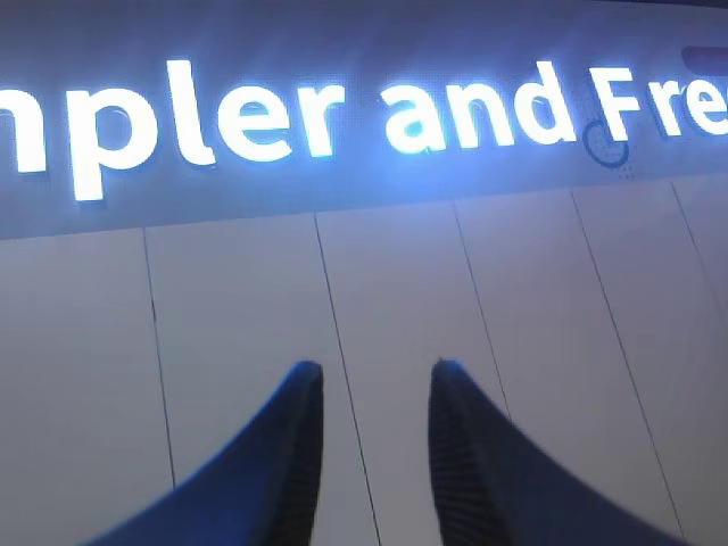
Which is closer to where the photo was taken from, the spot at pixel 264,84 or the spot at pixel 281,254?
the spot at pixel 281,254
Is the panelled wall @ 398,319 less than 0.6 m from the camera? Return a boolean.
false
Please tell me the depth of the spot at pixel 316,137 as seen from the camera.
2.35 m
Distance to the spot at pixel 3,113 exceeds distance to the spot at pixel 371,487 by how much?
0.81 m
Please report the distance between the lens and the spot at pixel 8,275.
1.18 m
